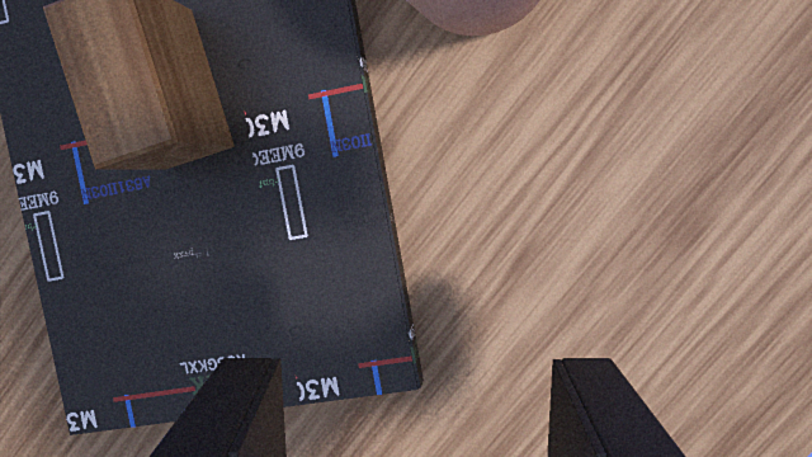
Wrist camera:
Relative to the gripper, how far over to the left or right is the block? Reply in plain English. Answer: 0.078 metres to the left to line up with the block.
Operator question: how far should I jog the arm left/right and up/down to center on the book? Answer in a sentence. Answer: Shift 0.070 metres to the left and 0.008 metres up.
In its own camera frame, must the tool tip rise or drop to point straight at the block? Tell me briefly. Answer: Up in the wrist-cam view.
